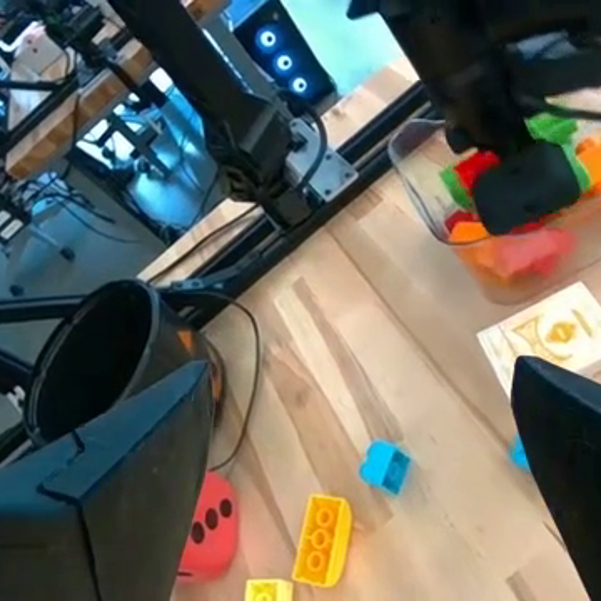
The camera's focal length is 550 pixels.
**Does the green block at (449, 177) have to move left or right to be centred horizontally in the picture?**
left

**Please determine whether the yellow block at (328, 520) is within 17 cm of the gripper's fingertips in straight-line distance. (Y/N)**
N

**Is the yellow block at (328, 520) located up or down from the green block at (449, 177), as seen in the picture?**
down

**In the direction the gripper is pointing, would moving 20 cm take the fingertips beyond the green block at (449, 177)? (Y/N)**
N

